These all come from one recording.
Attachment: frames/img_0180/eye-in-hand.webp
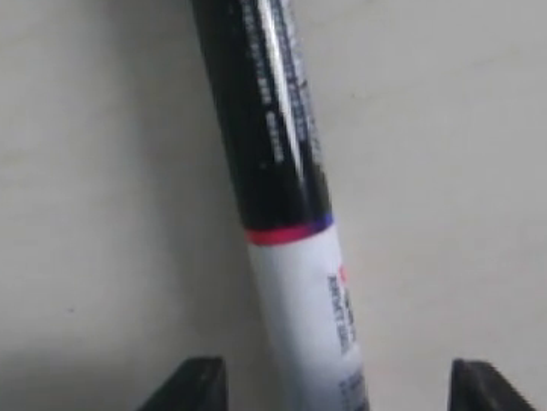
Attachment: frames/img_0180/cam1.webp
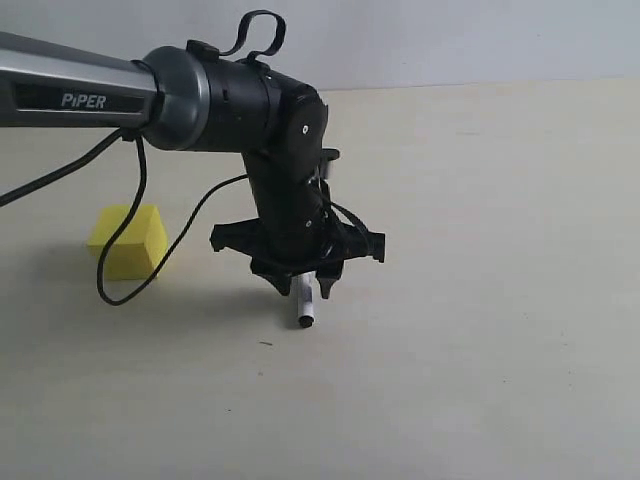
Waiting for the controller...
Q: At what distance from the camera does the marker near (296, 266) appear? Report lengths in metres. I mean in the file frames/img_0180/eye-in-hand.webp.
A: 0.111 m
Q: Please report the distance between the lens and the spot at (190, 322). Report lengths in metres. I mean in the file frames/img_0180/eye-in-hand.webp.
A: 0.130 m
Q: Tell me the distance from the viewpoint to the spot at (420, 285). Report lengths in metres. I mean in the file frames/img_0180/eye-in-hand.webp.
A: 0.127 m
